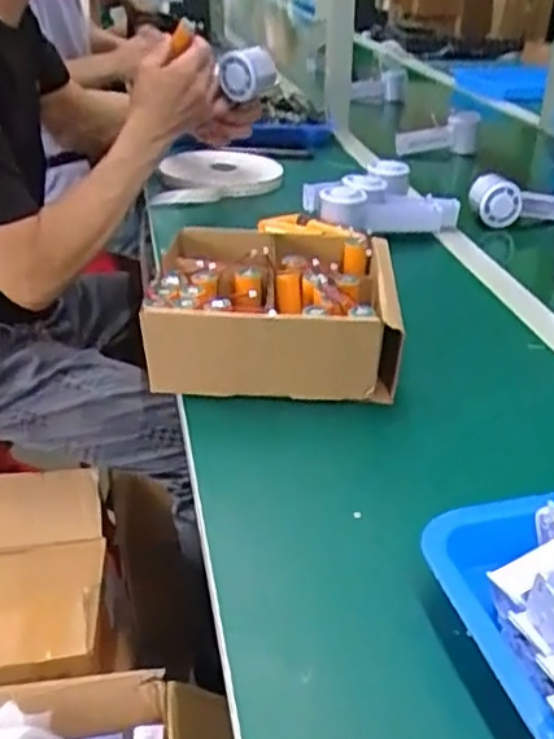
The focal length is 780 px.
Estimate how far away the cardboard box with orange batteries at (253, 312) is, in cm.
67.6
